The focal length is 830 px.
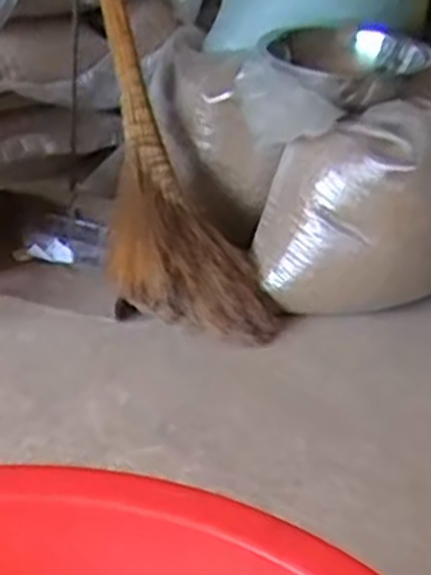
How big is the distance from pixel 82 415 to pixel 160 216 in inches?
15.04

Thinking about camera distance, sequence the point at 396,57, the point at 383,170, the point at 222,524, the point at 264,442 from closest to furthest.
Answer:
the point at 222,524
the point at 264,442
the point at 383,170
the point at 396,57

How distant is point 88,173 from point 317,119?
0.492 m

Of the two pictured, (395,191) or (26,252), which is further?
(26,252)

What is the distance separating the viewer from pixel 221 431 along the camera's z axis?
127.2 centimetres

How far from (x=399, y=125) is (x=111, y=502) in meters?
1.071

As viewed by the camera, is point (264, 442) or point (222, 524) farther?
point (264, 442)

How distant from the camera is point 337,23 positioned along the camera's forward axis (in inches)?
60.85

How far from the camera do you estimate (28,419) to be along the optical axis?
125.1 centimetres

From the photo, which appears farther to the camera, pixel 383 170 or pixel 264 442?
pixel 383 170

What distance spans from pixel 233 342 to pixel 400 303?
0.352 metres

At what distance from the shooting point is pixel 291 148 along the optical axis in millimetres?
1469

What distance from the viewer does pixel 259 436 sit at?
1.260m

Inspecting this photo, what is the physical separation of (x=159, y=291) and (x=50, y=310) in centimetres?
19.7

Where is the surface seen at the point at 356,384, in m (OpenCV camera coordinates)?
(0.238, 0.167, 1.418)

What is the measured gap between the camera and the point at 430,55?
5.115 ft

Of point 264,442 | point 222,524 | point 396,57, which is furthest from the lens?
point 396,57

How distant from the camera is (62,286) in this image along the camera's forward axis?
150.5cm

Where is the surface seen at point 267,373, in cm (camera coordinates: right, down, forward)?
(8.4, 14.2, 136.0)

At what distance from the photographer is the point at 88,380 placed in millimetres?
1320

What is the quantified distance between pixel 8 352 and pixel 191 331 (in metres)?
0.299

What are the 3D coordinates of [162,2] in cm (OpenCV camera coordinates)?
(-10.5, -52.4, 170.3)

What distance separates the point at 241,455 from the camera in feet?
4.062
